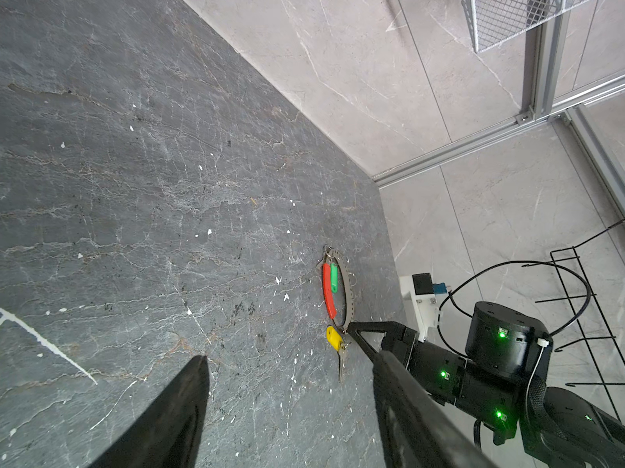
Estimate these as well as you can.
**Question:** Tell me the distance from the camera to the spot at <343, 213>.
(A) 57.5 cm
(B) 99.4 cm
**Answer:** A

**Question:** Which one is closer up, the spot at <76, 263> or the spot at <348, 122>?
(A) the spot at <348, 122>
(B) the spot at <76, 263>
**Answer:** B

**Question:** How far is the spot at <311, 133> from where the picture was taken?
(A) 30.0 cm
(B) 54.7 cm
**Answer:** B

